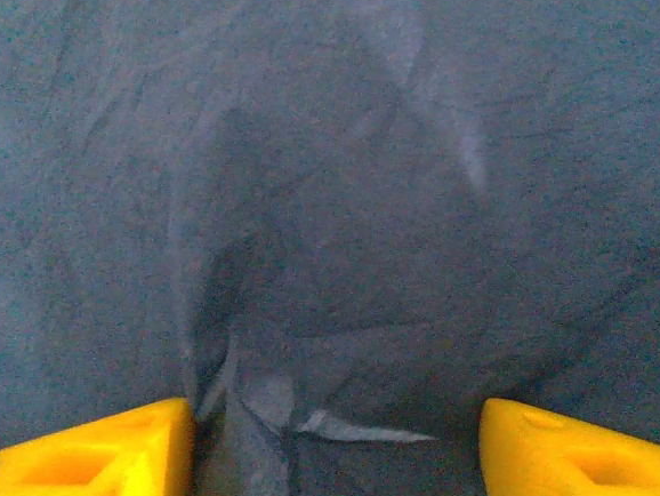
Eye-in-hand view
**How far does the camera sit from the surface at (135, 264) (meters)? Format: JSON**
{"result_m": 0.099}

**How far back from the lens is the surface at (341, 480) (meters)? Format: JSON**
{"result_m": 0.090}

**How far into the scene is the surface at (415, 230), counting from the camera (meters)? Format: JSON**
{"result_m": 0.090}

